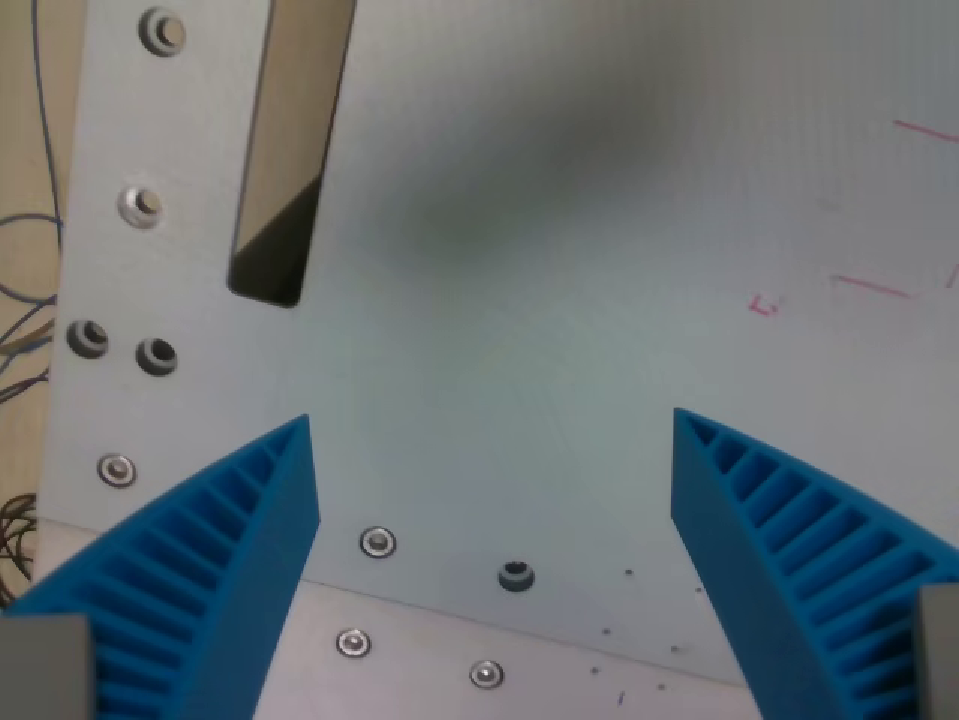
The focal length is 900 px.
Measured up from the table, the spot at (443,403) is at 0.000 m.
